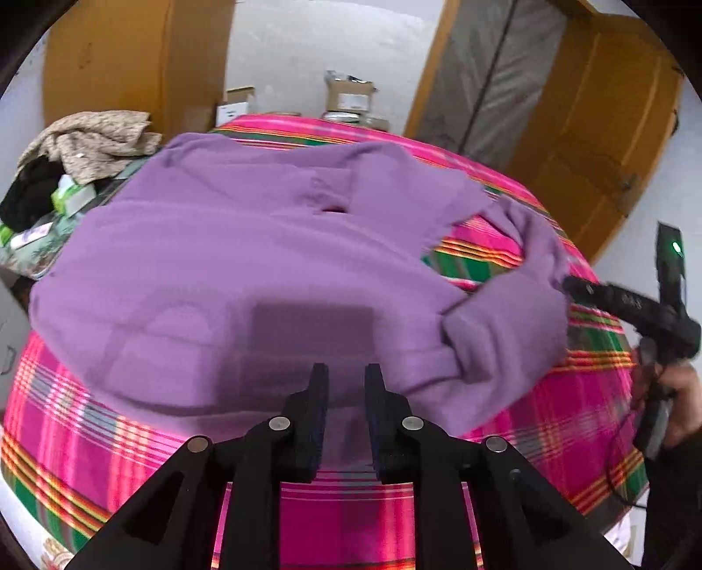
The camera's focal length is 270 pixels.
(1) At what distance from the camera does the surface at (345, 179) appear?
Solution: 0.247 m
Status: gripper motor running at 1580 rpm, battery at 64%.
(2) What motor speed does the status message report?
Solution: The motor is reported to be running at 1580 rpm.
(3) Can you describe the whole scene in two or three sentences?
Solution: A purple garment is spread over a bright pink plaid cloth, with two black gripper fingers reaching in from the bottom. At the right, a hand holds a black device with a small green light. Behind the cloth are a white wall, some cardboard boxes and a brown wooden door.
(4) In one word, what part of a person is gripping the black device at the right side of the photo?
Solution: Hand
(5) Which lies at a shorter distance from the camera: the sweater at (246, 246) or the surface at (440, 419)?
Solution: the surface at (440, 419)
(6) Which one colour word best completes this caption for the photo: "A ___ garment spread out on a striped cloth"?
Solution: Purple
